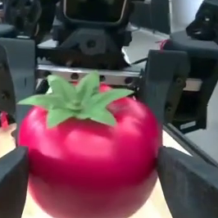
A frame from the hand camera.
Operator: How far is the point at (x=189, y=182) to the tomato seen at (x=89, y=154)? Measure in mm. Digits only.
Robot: 35
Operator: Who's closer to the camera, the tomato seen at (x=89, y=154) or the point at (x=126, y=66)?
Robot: tomato seen at (x=89, y=154)
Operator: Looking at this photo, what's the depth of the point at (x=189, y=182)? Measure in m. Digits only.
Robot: 0.086
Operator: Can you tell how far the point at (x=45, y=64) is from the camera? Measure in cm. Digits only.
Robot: 19.3
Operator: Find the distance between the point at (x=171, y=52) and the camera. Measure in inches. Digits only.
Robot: 7.0
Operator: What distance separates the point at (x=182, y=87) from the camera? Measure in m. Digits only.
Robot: 0.187
